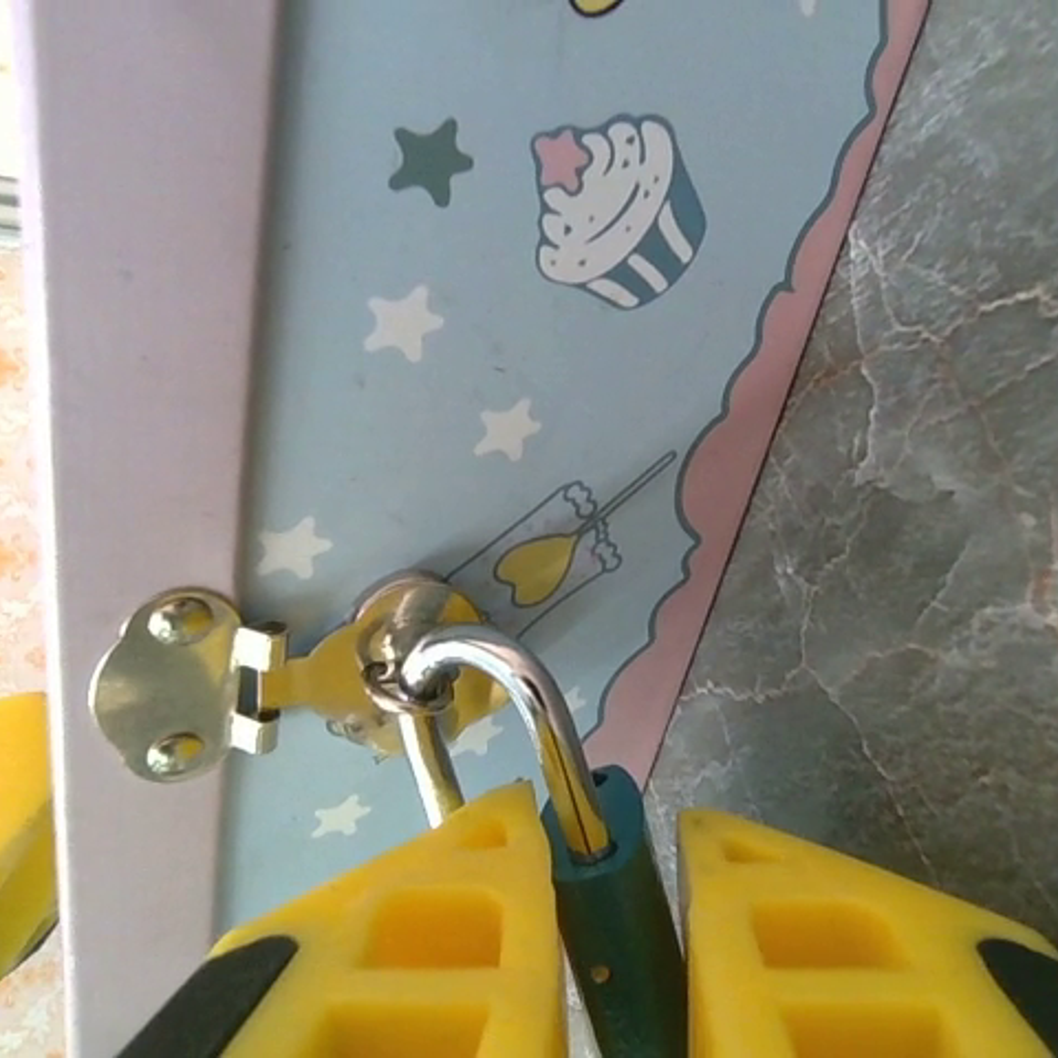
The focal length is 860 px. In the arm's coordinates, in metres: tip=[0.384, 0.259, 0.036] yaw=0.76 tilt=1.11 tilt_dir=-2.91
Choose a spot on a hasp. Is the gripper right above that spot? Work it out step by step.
Hasp: pixel (190, 691)
Where the gripper would land: (640, 846)
Error right in the image ≈ -0.021 m
Error up in the image ≈ 0.017 m
Image right, in the arm's axes = (cos(yaw), sin(yaw)) = (cos(0.76), sin(0.76)) = (0.725, 0.689)
Image up, in the arm's axes = (-sin(yaw), cos(yaw)) = (-0.689, 0.725)
Move = error right × image right + error up × image up = -0.021 × (0.725, 0.689) + 0.017 × (-0.689, 0.725) = (-0.027, -0.002) m
Goal = tip + move = (0.384, 0.259) + (-0.027, -0.002) = (0.357, 0.257) m
Distance to move = √((-0.027)² + (-0.002)²) = 0.027 m
Lined up (within 0.02 m)? 0.027 ≥ 0.02, so no
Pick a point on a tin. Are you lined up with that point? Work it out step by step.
Tin: pixel (366, 331)
Where the gripper would land: (640, 846)
Error right in the image ≈ -0.003 m
Error up in the image ≈ 0.053 m
Image right, in the arm's axes = (cos(yaw), sin(yaw)) = (cos(0.76), sin(0.76)) = (0.725, 0.689)
Image up, in the arm's axes = (-sin(yaw), cos(yaw)) = (-0.689, 0.725)
Move = error right × image right + error up × image up = -0.003 × (0.725, 0.689) + 0.053 × (-0.689, 0.725) = (-0.039, 0.036) m
Goal = tip + move = (0.384, 0.259) + (-0.039, 0.036) = (0.345, 0.295) m
Distance to move = √((-0.039)² + 0.036²) = 0.053 m
Lined up (within 0.02 m)? 0.053 ≥ 0.02, so no
